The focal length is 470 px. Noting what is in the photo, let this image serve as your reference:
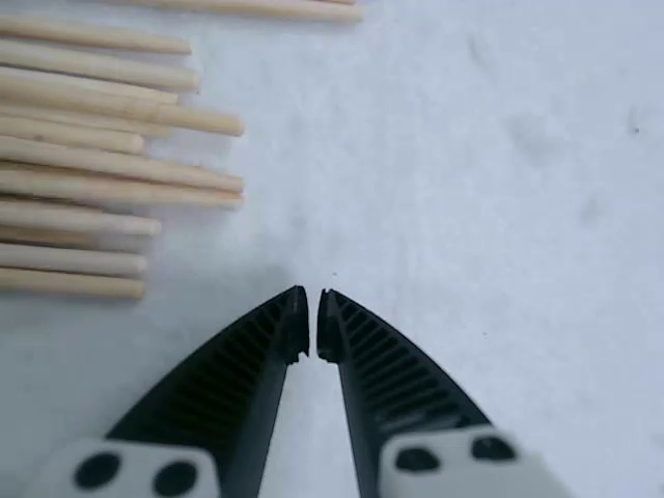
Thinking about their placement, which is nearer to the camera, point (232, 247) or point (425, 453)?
point (425, 453)

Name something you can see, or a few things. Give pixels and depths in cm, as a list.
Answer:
- chopsticks (94, 176): 13.2 cm

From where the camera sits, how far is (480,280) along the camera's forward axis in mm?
165

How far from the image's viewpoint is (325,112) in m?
0.154

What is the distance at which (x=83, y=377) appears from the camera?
0.133 metres

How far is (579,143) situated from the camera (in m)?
0.176

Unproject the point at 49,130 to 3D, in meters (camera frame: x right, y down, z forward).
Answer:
(-0.080, -0.032, 0.128)

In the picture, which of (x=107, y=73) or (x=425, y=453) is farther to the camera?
(x=107, y=73)

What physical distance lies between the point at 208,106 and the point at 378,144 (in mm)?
55

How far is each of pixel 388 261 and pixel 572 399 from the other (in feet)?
0.286

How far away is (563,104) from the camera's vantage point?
0.174 metres

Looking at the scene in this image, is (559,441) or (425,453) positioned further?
(559,441)

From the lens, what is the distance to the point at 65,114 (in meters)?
0.131

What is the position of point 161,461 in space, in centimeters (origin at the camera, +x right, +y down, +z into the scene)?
(-2.9, 3.3, 7.4)

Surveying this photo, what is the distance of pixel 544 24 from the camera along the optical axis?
17.2 cm

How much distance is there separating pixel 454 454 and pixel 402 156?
0.344 ft

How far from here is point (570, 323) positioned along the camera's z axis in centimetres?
17.3

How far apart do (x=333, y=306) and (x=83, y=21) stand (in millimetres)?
111
